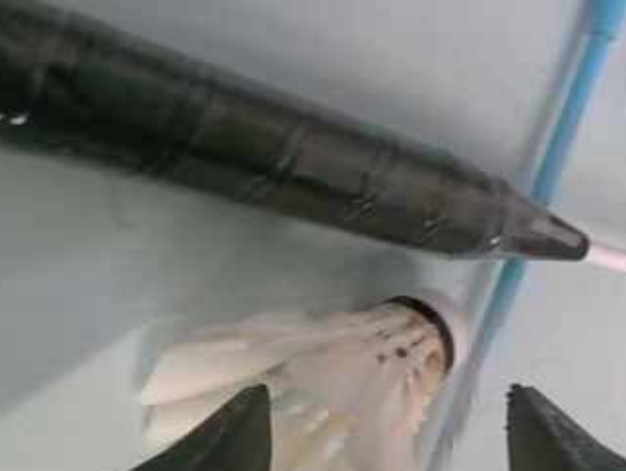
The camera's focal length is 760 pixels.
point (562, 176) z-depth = 0.248 m.
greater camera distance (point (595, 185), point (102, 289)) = Point (595, 185).
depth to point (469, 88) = 0.218 m.
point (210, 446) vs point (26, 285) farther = Point (26, 285).
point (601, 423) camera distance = 0.283 m.
